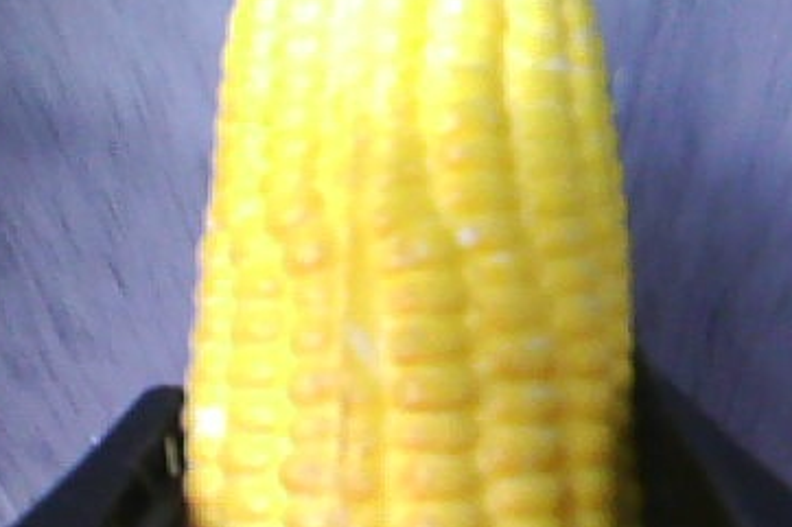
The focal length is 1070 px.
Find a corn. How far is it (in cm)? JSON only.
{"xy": [414, 499], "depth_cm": 8.2}
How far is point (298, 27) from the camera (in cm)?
10.1
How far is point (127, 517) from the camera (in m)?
0.09
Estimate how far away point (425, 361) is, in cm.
8.6
